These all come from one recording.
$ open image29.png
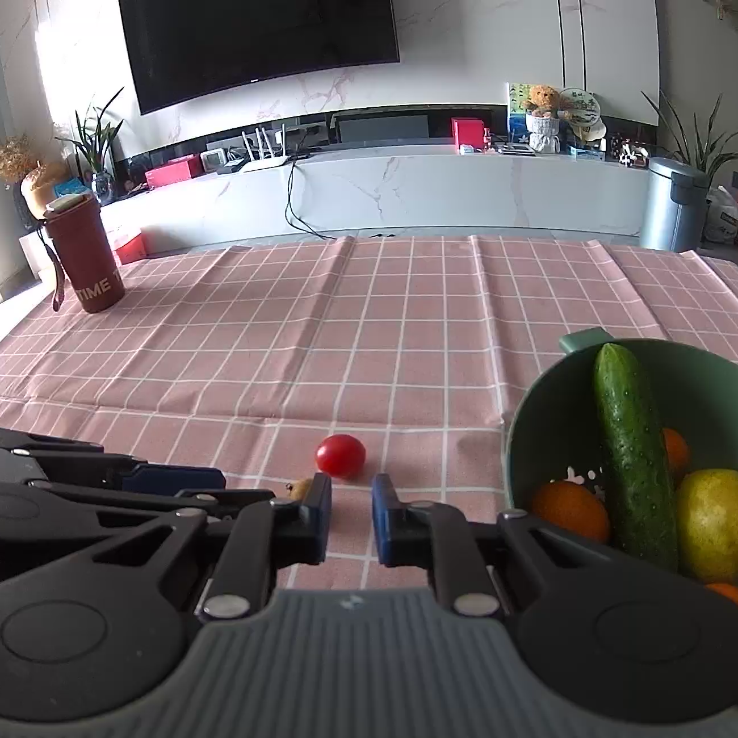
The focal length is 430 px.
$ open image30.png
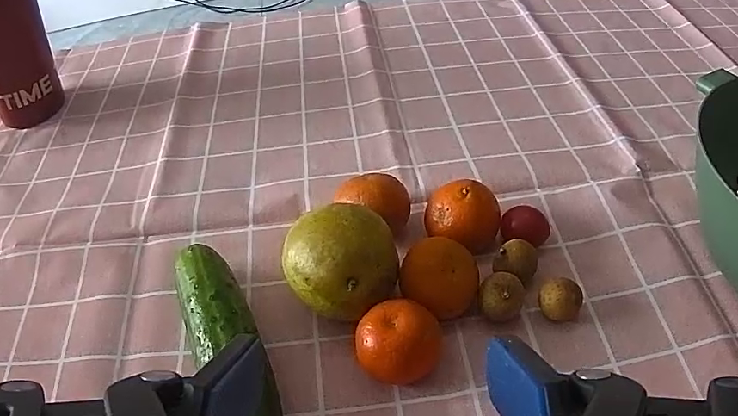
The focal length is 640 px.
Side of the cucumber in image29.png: right.
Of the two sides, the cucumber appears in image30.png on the left.
